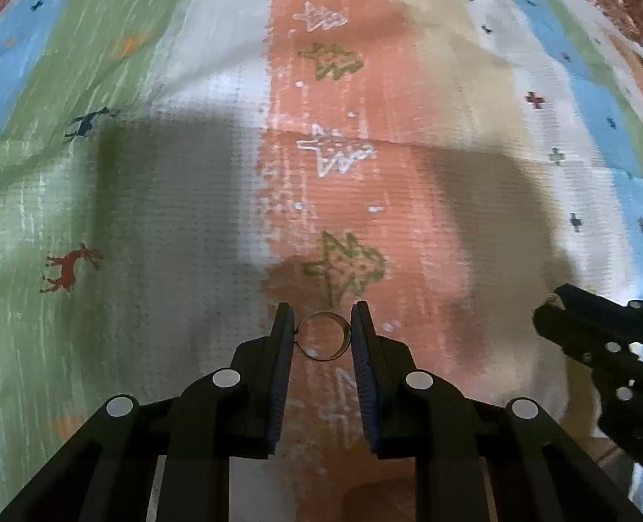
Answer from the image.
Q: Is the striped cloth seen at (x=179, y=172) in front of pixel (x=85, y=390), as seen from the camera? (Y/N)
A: N.
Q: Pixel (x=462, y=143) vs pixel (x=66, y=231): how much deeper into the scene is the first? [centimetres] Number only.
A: 7.0
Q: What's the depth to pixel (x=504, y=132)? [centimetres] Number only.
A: 22.6
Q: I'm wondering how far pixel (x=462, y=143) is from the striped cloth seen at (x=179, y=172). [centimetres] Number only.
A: 17.9
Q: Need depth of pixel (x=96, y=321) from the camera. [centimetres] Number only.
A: 13.8
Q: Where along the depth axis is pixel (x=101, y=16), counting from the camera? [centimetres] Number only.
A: 18.4
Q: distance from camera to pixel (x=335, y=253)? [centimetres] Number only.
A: 17.4
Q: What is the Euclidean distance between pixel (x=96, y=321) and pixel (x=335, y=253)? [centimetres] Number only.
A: 12.2
